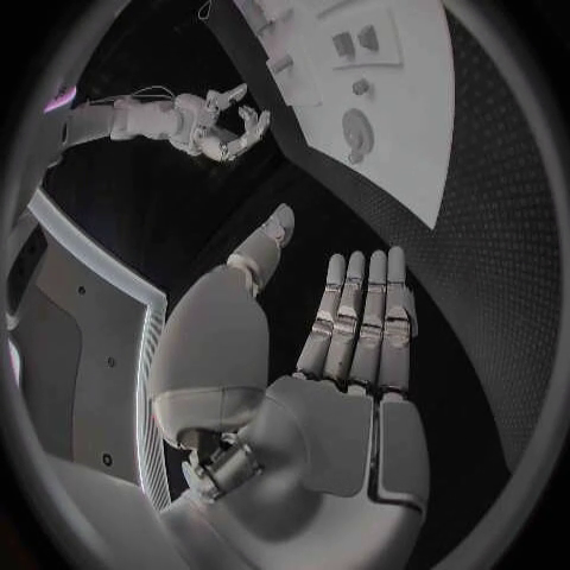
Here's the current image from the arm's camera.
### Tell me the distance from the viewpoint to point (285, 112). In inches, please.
14.6 inches.

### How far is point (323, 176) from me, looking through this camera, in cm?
46.0 centimetres.

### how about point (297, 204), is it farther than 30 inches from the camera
Yes.

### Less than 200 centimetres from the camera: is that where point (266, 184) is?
Yes.

